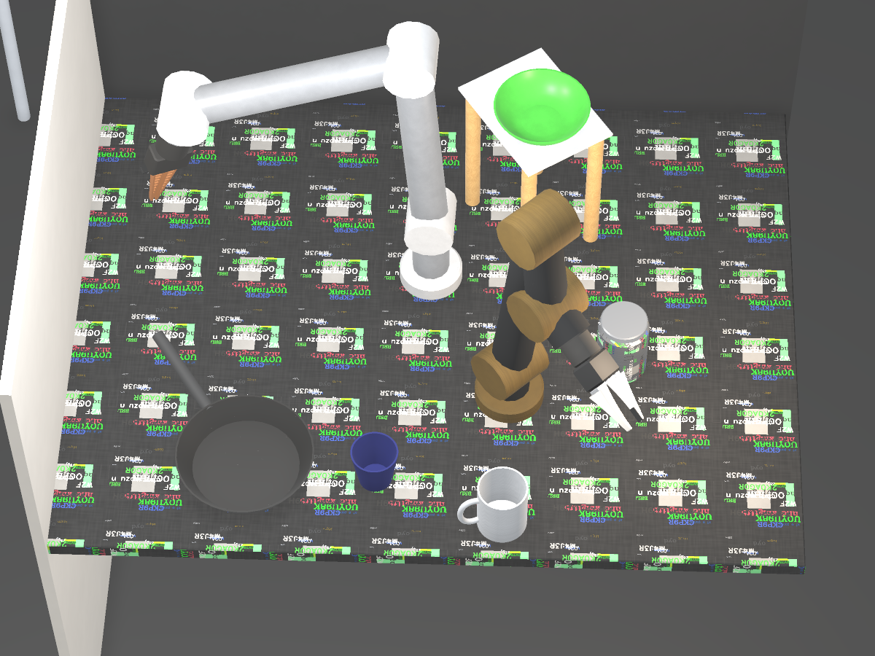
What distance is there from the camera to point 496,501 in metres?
4.970

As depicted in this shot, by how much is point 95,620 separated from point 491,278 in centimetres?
103.9

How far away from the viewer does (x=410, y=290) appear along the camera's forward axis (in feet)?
17.105

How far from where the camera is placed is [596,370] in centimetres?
472.5

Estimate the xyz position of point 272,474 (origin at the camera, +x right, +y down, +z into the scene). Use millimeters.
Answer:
(-286, 254, 5003)

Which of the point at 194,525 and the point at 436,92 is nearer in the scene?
the point at 194,525

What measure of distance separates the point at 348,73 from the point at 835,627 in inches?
64.51

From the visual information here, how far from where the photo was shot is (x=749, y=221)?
17.444ft

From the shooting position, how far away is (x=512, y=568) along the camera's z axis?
573.7cm

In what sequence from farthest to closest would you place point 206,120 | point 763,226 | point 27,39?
1. point 27,39
2. point 763,226
3. point 206,120

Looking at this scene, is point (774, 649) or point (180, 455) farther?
point (774, 649)

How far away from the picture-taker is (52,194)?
488.8cm

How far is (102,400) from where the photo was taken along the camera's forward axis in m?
5.098

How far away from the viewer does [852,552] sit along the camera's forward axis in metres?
5.754

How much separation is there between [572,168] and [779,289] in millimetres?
460

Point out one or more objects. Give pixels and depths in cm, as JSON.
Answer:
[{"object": "jar", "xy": [625, 337], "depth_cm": 500.1}, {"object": "cup", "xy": [374, 460], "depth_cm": 500.8}]

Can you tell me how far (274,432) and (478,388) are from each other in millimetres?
365

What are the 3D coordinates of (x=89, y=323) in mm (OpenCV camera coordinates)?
(-625, -9, 5193)
